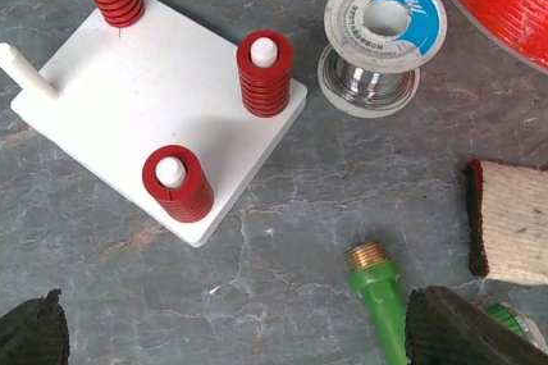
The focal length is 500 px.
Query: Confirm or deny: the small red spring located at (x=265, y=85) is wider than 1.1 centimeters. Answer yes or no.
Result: Yes.
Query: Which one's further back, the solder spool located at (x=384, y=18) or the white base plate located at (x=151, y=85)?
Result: white base plate
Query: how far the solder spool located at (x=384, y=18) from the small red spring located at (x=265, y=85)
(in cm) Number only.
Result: 7.6
